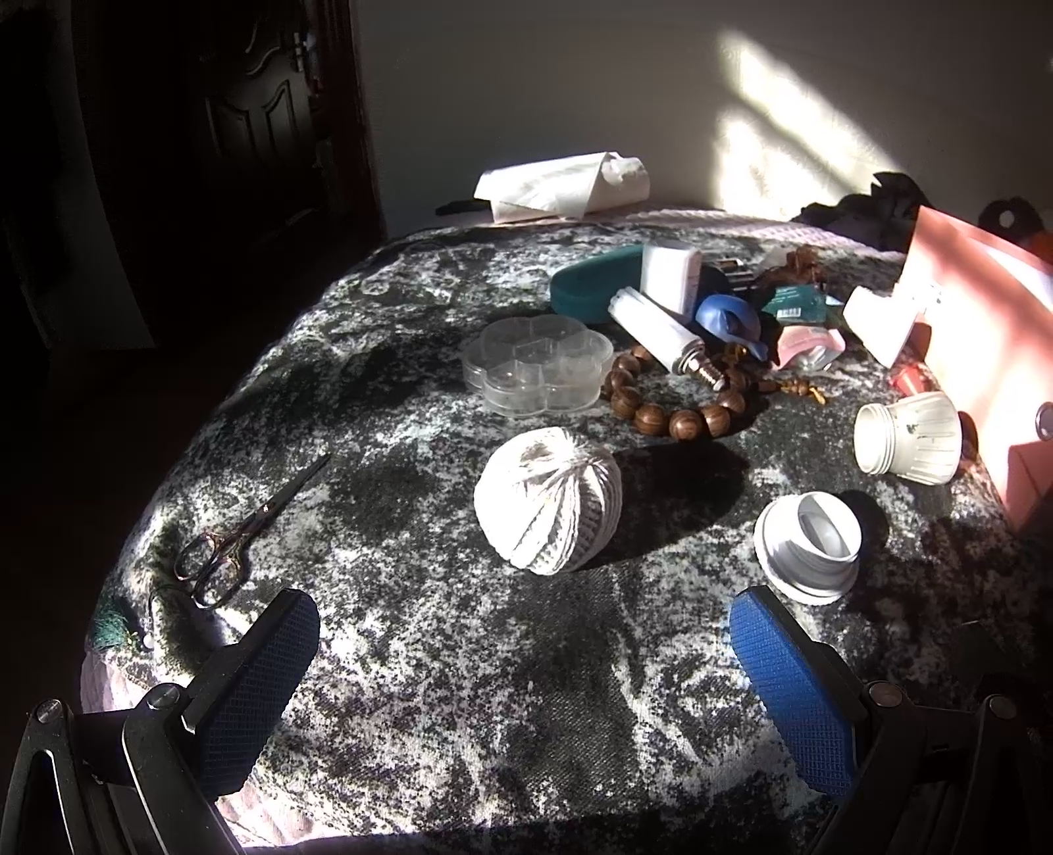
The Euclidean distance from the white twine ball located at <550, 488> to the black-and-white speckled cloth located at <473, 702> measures 9.6 cm.
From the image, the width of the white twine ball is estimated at 6.4 cm.
